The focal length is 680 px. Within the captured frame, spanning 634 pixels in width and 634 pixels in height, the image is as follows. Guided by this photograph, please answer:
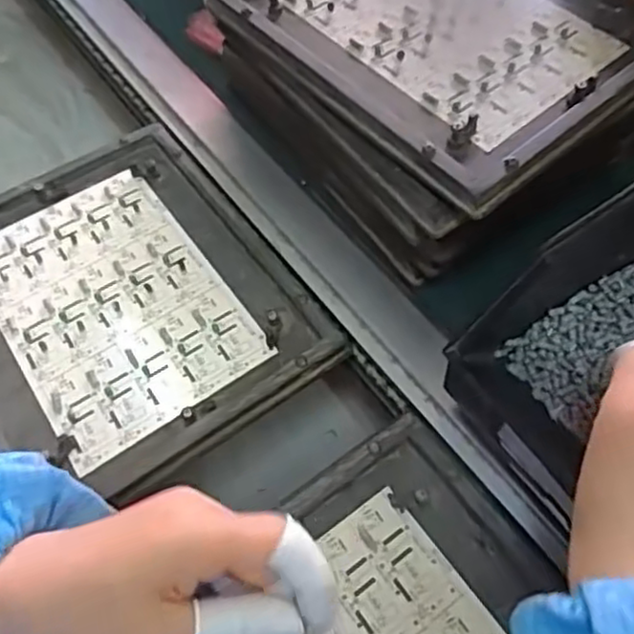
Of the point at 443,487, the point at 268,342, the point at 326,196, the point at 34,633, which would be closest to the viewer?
the point at 34,633

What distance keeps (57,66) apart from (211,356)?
487mm

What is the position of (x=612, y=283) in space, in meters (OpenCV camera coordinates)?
(0.171, -0.020, 0.385)

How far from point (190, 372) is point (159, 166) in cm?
17.2

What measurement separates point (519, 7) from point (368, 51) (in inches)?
4.08

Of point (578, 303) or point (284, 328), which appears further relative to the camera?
point (284, 328)

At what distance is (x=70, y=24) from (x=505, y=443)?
1.740 ft

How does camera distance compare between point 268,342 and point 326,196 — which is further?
point 326,196

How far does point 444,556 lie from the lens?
0.352 meters

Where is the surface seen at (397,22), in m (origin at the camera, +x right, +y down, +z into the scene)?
(0.051, -0.186, 0.415)

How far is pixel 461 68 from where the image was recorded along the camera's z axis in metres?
0.391

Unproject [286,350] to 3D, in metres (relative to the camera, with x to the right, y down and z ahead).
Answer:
(-0.018, 0.020, 0.417)

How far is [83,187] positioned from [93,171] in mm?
14

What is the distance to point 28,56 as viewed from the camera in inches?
29.22

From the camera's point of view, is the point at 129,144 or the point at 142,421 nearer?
the point at 142,421

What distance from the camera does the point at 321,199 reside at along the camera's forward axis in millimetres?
478

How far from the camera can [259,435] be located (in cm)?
49.1

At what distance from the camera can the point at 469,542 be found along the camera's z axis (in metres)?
0.356

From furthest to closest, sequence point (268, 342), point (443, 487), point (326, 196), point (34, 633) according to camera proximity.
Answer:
point (326, 196)
point (268, 342)
point (443, 487)
point (34, 633)

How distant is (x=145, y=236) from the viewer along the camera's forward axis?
0.466 m

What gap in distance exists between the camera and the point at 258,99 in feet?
1.686

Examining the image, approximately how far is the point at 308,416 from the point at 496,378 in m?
0.185

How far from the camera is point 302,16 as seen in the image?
16.84 inches
